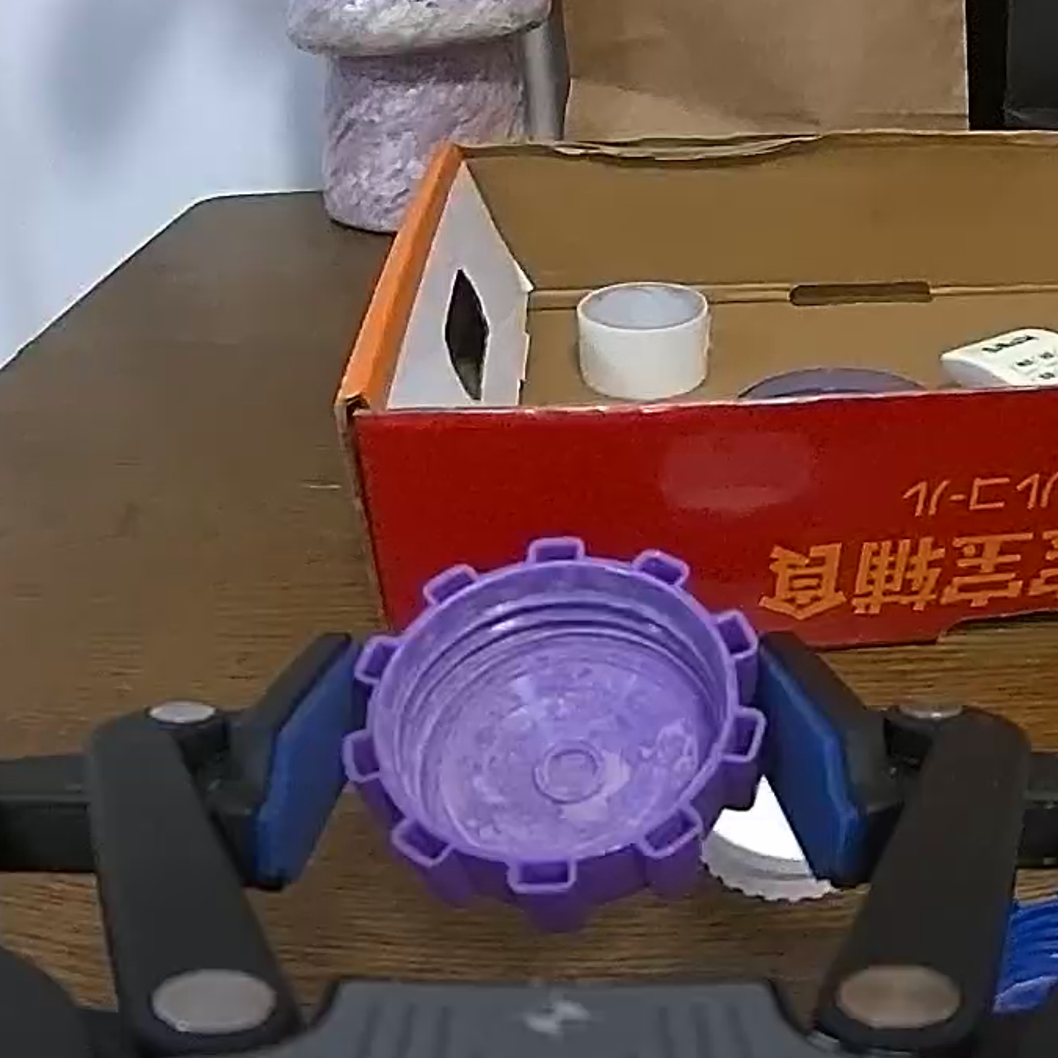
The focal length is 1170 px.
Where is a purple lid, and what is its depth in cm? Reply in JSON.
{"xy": [563, 723], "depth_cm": 14.1}
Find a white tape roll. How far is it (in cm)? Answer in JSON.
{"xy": [641, 334], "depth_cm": 37.6}
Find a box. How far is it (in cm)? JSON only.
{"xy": [842, 518], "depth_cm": 24.3}
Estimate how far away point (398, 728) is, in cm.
13.5
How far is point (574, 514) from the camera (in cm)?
24.3
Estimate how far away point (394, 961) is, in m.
0.191
